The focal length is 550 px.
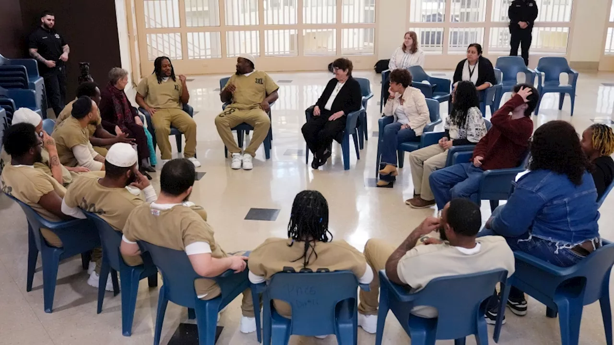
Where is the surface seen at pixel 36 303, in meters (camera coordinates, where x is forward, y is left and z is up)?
(2.97, 1.46, -0.71)

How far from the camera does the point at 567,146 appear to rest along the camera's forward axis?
2.38 metres

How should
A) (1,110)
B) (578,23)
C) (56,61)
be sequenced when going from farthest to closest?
(578,23) → (56,61) → (1,110)

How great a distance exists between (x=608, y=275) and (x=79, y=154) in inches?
128

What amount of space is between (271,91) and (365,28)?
614 cm

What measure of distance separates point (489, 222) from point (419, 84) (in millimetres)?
3580

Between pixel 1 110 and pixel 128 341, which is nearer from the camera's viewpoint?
pixel 128 341

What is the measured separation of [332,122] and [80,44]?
15.6ft

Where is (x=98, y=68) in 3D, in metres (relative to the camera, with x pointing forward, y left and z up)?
(8.15, 3.09, 1.54)

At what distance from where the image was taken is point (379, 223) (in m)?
3.96

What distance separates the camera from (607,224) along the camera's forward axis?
3.94 meters

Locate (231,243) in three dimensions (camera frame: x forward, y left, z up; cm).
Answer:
(365, 50, -47)

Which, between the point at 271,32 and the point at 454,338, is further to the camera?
the point at 271,32

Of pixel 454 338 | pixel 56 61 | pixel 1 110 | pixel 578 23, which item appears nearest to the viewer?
pixel 454 338

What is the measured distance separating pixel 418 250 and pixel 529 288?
0.71 meters

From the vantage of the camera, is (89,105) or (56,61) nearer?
(89,105)

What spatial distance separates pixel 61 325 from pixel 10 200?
6.99 feet

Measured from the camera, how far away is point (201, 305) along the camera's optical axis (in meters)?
2.32

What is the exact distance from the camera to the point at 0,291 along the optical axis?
310 cm

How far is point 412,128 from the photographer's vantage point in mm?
4660

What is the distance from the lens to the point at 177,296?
7.79 feet

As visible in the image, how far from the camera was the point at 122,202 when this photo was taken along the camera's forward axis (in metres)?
2.58

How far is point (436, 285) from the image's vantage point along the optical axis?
6.59 feet
